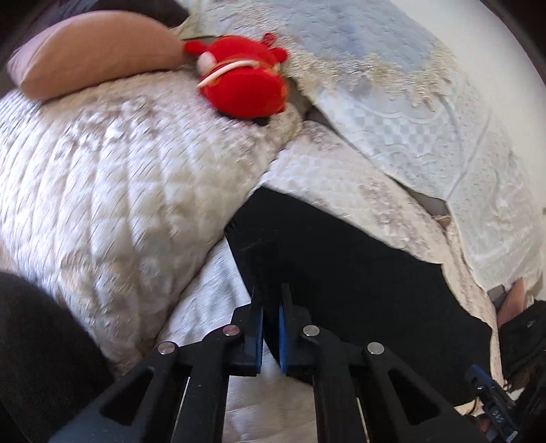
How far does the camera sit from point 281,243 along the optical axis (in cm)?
17.7

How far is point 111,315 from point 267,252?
0.122 m

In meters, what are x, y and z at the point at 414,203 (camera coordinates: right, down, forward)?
(0.408, -0.087, 0.481)

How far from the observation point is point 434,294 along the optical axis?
0.218m

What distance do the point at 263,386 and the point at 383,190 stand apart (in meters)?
0.419

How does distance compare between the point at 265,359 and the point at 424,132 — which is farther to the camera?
the point at 424,132

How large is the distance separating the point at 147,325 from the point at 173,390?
0.076m

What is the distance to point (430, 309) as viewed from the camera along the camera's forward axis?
19.7 centimetres

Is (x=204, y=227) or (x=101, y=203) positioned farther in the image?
(x=204, y=227)

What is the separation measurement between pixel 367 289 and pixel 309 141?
0.307 metres

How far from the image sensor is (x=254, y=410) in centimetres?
9.2

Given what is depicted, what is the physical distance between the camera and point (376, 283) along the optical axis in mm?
190

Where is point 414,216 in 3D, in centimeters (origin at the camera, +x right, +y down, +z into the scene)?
(34.0, -4.2, 40.5)

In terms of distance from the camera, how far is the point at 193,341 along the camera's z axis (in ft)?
0.369

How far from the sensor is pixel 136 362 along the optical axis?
9.3 centimetres

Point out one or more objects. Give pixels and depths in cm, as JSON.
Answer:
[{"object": "pants", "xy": [341, 256], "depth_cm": 19.3}]

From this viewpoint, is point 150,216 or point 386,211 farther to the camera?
point 386,211

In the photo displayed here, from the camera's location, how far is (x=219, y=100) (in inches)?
10.23
